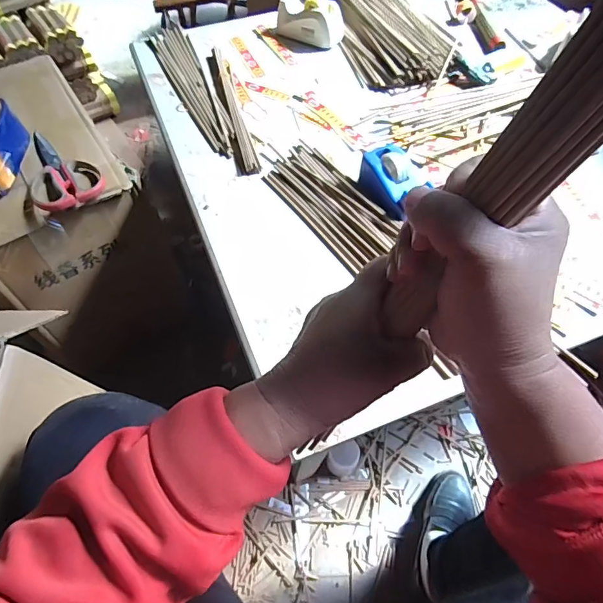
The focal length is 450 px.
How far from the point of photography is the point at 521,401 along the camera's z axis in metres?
0.216

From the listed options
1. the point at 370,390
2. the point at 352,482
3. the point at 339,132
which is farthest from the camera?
the point at 352,482

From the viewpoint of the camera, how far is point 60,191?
2.020 ft

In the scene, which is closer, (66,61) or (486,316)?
(486,316)

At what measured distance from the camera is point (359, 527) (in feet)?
2.521

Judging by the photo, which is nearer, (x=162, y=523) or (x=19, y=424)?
(x=162, y=523)

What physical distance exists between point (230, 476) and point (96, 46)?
1.725 m

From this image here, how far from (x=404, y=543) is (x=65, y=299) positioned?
68.6cm

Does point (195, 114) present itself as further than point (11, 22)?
No

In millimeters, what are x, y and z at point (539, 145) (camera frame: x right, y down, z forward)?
(94, -62, 180)

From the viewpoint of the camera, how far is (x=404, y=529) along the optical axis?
765 millimetres

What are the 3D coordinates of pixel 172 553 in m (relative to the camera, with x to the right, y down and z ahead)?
(-0.066, 0.128, 0.230)

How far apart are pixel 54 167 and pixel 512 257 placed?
0.655 m

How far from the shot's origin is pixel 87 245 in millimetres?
688

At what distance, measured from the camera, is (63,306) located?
2.416 feet

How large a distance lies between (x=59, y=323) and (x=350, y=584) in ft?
2.093

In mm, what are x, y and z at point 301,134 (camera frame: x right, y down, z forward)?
(0, -243, 655)

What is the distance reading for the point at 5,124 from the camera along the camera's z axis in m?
0.629

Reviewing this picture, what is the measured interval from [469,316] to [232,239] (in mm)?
383

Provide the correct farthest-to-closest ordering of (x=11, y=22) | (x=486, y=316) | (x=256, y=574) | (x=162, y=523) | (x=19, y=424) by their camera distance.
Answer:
1. (x=11, y=22)
2. (x=256, y=574)
3. (x=19, y=424)
4. (x=162, y=523)
5. (x=486, y=316)

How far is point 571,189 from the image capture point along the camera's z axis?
1.944 ft

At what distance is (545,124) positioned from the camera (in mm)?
175

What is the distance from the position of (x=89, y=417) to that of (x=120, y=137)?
3.680ft
